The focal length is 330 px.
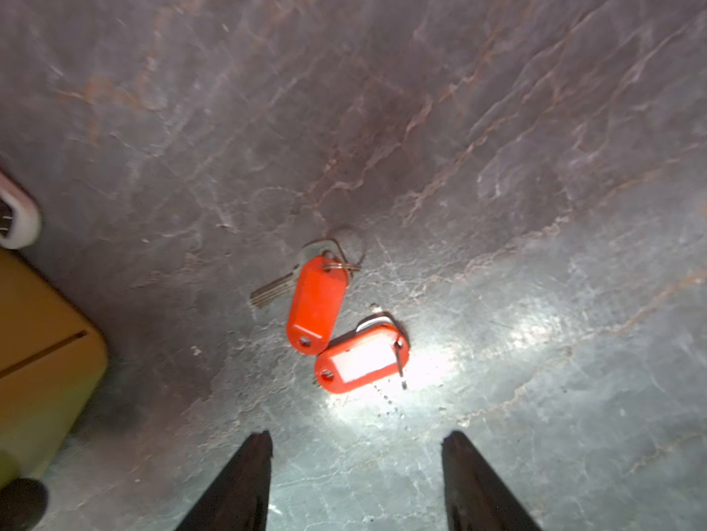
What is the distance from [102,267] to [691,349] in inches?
10.74

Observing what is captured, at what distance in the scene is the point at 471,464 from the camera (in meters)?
0.078

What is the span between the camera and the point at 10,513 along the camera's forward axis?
180 millimetres

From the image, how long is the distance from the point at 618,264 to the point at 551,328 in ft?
0.109

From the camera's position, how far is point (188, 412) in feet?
0.632

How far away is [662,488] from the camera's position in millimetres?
146

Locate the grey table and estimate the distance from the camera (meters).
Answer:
[599, 182], 0.120 meters

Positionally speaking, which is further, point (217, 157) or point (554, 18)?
point (217, 157)

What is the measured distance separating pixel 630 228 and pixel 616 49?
0.057m

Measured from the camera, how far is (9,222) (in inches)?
6.68

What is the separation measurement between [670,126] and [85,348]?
273 millimetres

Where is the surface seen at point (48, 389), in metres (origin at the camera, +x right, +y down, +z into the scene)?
(-0.147, 0.056, 0.157)

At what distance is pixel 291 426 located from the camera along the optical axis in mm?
180

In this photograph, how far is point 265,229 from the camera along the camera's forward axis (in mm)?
152

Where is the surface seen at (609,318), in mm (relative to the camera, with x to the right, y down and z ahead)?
(102, 20, 132)

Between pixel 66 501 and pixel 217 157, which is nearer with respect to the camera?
pixel 217 157

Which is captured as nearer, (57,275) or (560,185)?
(560,185)

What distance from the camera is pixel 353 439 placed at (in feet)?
0.569
